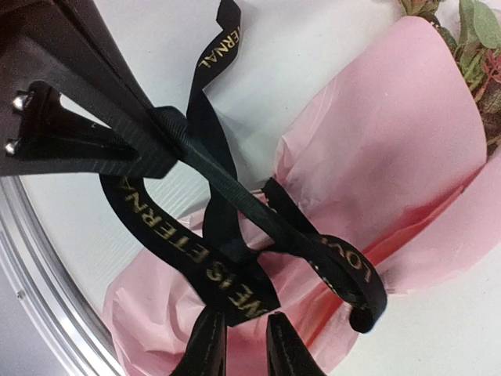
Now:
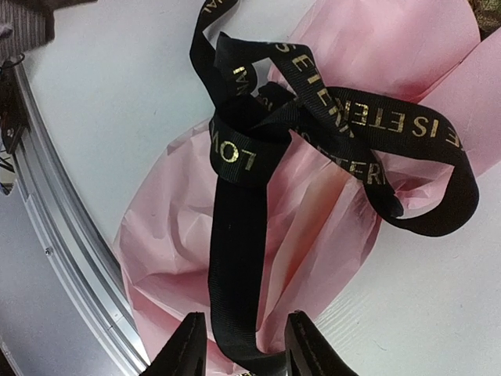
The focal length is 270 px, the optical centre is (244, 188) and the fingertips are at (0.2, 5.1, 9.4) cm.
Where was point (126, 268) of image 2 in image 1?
[121, 344]
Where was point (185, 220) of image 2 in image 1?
[184, 310]
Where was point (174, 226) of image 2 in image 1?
[172, 314]
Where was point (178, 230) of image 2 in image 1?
[176, 318]
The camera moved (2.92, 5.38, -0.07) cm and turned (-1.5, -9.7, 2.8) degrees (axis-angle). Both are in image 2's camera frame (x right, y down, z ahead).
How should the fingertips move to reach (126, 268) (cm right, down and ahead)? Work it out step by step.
Same point in image 1: (121, 344)
Lens distortion: too large to triangulate
Depth by eye ≈ 17.1 cm
Right of the camera ≈ -8.3 cm
Down from the camera ≈ 5.6 cm
From the fingertips = (right, down, depth) - fingertips = (-8.3, 5.6, 17.1) - (0.2, 5.1, 9.4) = (-8.5, 0.5, 7.7) cm
Would closing now pinch that exact spot? no
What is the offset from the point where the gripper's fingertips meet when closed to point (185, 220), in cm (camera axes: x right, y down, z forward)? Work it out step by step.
Same point in image 1: (184, 310)
Lens distortion: too large to triangulate
Depth by eye ≈ 16.3 cm
Right of the camera = (x - centre x) × depth / focal length = (185 - 244) × 16.3 / 270 = -3.6 cm
Down from the camera = (y - centre y) × depth / focal length = (220 - 188) × 16.3 / 270 = 1.9 cm
From the fingertips = (right, down, depth) - fingertips = (-3.6, 1.9, 16.3) - (0.2, 5.1, 9.4) = (-3.8, -3.2, 6.9) cm
Would closing now pinch that exact spot? no
